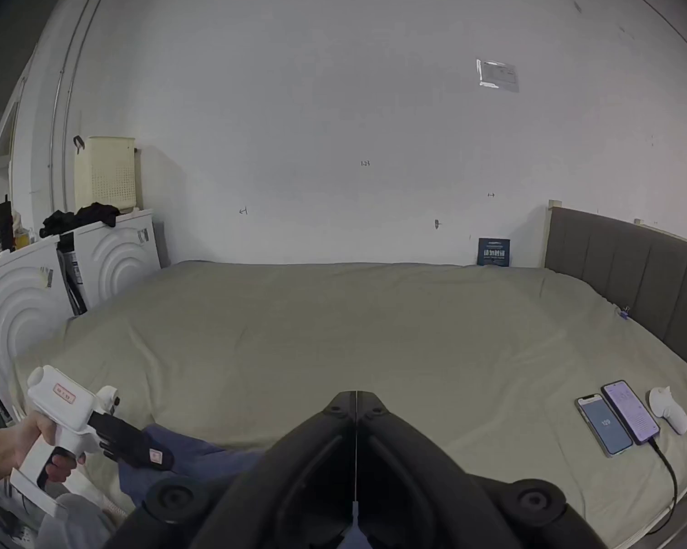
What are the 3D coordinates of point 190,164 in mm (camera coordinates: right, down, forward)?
(-891, -632, 1248)

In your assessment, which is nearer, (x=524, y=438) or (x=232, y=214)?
(x=524, y=438)

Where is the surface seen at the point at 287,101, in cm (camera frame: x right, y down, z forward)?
(-28.7, -85.1, 107.9)

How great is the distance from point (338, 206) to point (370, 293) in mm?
543

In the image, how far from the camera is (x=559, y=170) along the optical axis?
3.135ft

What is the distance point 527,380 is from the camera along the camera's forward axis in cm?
38.9

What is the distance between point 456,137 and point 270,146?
897 mm

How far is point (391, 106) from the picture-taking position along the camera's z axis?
3.360 ft

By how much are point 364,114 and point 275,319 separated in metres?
0.981

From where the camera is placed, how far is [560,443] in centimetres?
24.4

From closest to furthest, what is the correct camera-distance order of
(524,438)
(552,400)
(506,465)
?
(506,465)
(524,438)
(552,400)

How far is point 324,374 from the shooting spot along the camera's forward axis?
1.537ft

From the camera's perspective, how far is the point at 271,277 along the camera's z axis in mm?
1044

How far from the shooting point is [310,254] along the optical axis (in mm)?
1300

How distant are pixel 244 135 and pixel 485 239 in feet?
4.366

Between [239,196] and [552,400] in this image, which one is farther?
[239,196]

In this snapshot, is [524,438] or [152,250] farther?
[152,250]

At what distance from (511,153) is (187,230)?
1816 millimetres

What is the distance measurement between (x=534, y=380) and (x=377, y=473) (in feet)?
1.632

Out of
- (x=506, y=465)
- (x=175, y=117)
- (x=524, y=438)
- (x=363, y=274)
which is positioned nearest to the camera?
(x=506, y=465)

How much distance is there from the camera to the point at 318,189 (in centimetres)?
119.8

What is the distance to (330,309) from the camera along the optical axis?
727 millimetres

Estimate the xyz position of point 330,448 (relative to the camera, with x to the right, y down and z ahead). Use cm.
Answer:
(-0.5, 5.3, 6.7)
